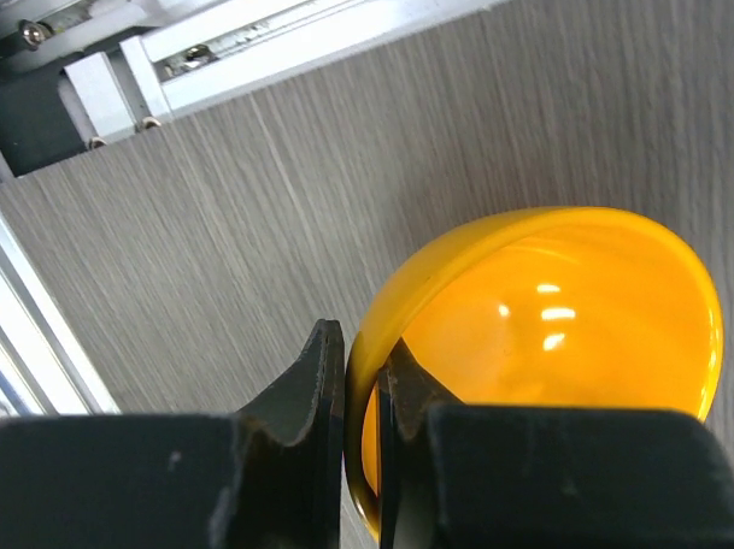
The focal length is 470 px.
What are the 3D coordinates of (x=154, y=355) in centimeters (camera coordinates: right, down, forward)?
(-10.3, 4.0, 23.0)

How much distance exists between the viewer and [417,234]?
180 mm

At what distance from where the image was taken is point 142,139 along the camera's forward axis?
0.186 metres

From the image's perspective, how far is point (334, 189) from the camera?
0.180 meters

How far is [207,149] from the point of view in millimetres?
183

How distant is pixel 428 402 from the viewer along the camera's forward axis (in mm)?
83

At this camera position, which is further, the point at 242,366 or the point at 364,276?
the point at 242,366

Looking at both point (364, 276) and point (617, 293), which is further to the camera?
point (364, 276)

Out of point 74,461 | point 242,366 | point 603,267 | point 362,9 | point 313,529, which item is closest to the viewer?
point 74,461

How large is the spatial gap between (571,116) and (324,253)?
0.102 m

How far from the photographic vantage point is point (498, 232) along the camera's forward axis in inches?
4.18

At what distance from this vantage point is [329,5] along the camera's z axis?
17.3 cm

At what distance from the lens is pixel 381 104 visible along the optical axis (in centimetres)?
16.4

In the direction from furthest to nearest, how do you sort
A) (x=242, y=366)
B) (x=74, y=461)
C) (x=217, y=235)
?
(x=242, y=366)
(x=217, y=235)
(x=74, y=461)

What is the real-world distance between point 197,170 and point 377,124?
7.5 cm

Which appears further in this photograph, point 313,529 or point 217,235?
point 217,235

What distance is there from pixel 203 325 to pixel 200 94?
0.100 meters

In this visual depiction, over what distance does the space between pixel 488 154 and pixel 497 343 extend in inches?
2.57

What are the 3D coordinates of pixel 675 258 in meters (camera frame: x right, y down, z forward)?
(0.081, -0.004, 0.123)

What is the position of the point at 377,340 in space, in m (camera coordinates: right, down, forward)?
(0.002, 0.015, 0.107)

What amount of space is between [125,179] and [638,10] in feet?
0.633

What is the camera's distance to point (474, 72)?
0.155 meters

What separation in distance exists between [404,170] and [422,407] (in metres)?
0.110
